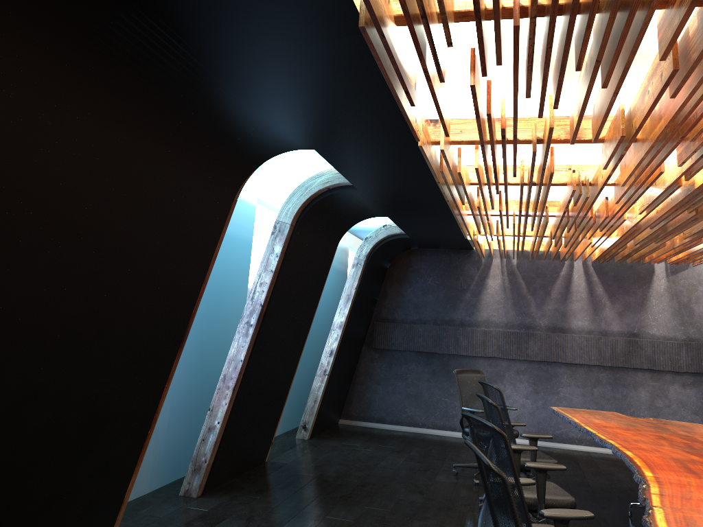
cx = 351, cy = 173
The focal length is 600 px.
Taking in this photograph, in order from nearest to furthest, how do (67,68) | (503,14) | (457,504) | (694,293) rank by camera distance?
(503,14) → (67,68) → (457,504) → (694,293)

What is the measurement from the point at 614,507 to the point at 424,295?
466cm

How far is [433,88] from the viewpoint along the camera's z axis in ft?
10.1

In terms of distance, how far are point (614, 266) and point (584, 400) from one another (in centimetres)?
218

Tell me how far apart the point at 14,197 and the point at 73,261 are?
62 cm

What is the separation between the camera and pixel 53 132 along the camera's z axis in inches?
118

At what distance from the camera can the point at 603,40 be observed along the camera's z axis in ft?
8.13

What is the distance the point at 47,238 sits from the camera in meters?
3.13

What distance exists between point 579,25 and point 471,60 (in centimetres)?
59

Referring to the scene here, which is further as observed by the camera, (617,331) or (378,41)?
(617,331)

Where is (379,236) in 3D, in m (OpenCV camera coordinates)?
(0.44, 0.98, 9.29)

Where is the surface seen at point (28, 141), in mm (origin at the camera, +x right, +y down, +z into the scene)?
(-1537, -150, 2864)

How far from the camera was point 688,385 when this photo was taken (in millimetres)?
9193

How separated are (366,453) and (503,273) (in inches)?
151

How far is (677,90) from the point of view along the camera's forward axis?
2.93 metres

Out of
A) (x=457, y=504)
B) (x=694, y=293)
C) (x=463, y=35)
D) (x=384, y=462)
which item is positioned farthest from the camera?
(x=694, y=293)

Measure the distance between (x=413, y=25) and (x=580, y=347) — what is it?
8.68 meters

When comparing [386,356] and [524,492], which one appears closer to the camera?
[524,492]

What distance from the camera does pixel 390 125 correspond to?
4115mm

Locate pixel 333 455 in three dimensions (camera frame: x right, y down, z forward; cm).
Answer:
(-23, 368, 784)

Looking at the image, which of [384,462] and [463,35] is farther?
[384,462]

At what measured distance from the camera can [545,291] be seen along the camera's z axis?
10.0 meters

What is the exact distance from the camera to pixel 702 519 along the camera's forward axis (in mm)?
3206
